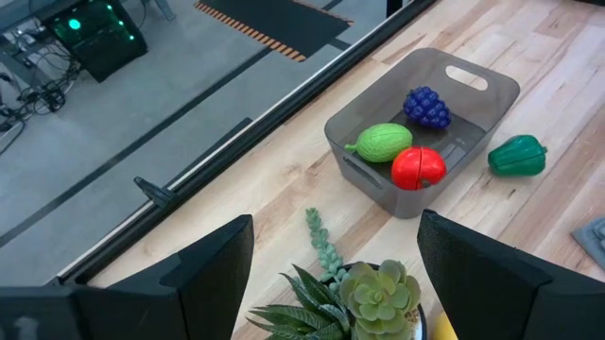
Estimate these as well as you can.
planar TCP move to the potted plant: Right 34 millimeters and down 129 millimeters
L/R of the light green round fruit w.r.t. gripper: Right
the light green round fruit depth along approach from the gripper tips: 267 millimeters
distance from camera to the potted plant: 246 millimeters
forward fingertip travel left to the dark green pepper: 224 millimeters
